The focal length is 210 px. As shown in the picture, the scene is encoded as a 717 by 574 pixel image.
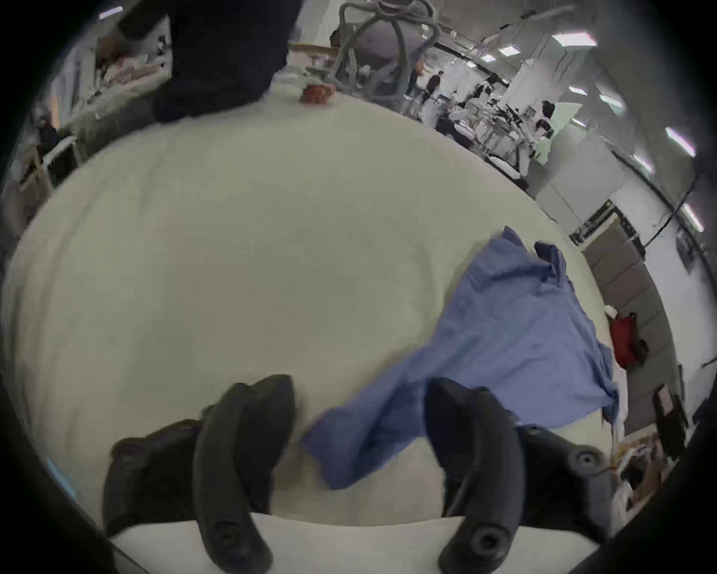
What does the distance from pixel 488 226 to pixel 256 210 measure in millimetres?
355

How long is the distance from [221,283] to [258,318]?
0.135 ft

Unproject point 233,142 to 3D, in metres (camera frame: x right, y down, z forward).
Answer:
(-0.190, -0.220, 0.235)

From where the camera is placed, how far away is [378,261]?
0.632 feet

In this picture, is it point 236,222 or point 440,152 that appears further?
point 440,152

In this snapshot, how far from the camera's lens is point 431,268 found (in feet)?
0.689

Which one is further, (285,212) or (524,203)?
(524,203)

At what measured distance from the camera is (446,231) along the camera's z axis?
0.843ft

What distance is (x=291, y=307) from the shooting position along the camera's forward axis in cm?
14.7

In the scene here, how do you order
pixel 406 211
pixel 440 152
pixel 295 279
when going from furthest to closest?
1. pixel 440 152
2. pixel 406 211
3. pixel 295 279

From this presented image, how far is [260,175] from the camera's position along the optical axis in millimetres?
209

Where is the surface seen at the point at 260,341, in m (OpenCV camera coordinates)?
(-0.065, 0.035, 0.129)

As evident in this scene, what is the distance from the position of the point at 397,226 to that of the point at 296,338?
0.161m

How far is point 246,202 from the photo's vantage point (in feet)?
0.596

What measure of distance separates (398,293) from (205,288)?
0.515 feet

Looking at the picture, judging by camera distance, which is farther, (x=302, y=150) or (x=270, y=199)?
(x=302, y=150)

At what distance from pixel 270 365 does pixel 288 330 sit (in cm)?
2.7

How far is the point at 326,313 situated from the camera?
6.05 inches

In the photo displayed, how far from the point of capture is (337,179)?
9.55 inches

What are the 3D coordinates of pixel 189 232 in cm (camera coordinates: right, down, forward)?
(-15.2, -5.0, 14.8)

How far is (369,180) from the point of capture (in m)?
0.263

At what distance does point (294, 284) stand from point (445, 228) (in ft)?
0.683

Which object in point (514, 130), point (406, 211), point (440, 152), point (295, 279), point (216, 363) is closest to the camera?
point (216, 363)
